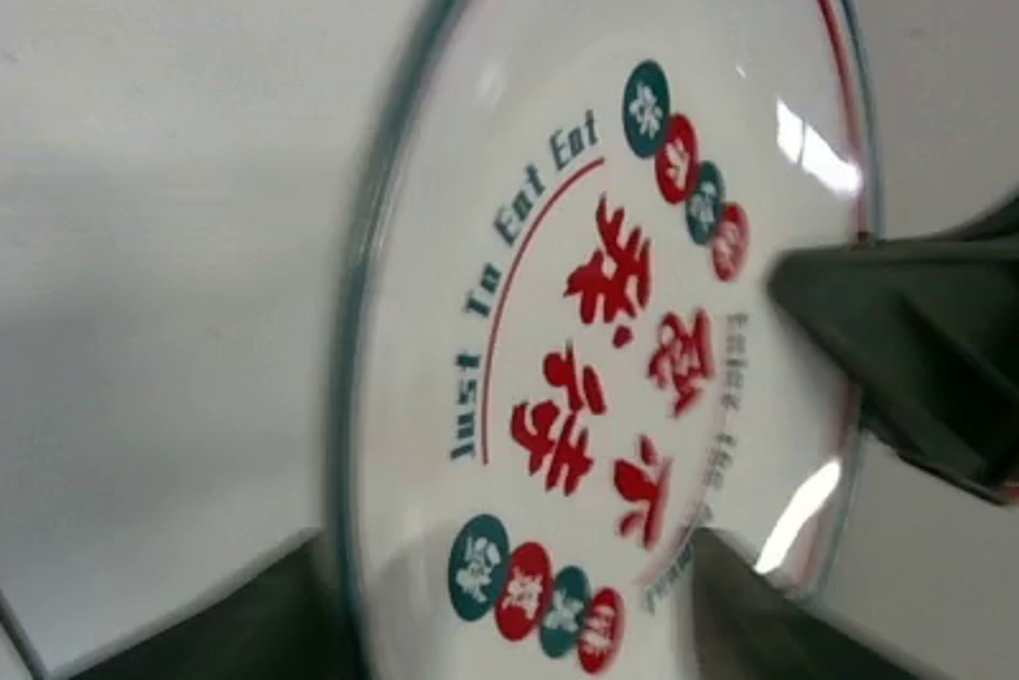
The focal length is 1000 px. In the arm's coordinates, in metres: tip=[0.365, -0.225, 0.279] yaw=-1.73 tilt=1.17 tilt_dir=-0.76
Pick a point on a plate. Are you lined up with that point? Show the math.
Plate: pixel (630, 113)
Spot straight below the gripper: (468, 544)
Offset right in the picture ~ 0.039 m
Offset up in the picture ~ 0.074 m
Picture right, in the arm's axes = (cos(yaw), sin(yaw)) = (cos(-1.73), sin(-1.73)) = (-0.159, -0.987)
Picture up, in the arm's axes = (-sin(yaw), cos(yaw)) = (0.987, -0.159)
Move = offset right * picture right + offset up * picture up = 0.039 * (-0.159, -0.987) + 0.074 * (0.987, -0.159) = (0.067, -0.050) m
Target = tip + move = (0.365, -0.225) + (0.067, -0.050) = (0.432, -0.275) m
Distance to move = sqrt(0.067**2 + (-0.050)**2) = 0.084 m
Lined up (within 0.02 m)? 0.084 >= 0.02, so no
